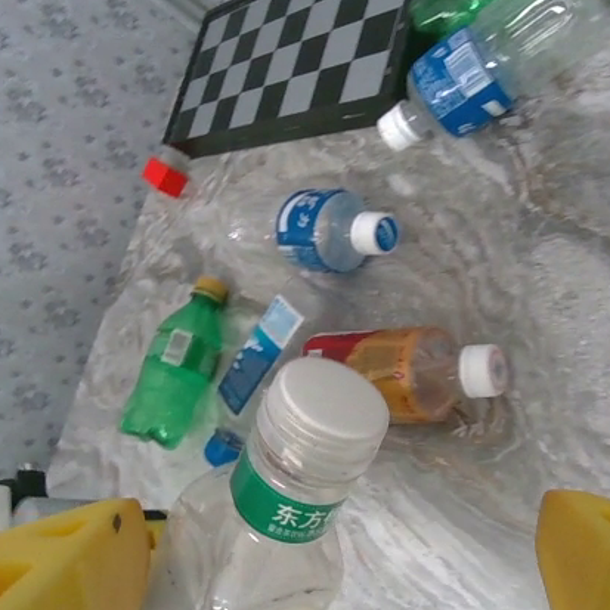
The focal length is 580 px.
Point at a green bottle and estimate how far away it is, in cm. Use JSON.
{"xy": [180, 361], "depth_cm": 51.0}
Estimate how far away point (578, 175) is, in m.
0.358
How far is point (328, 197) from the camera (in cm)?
42.5
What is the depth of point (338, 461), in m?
0.174
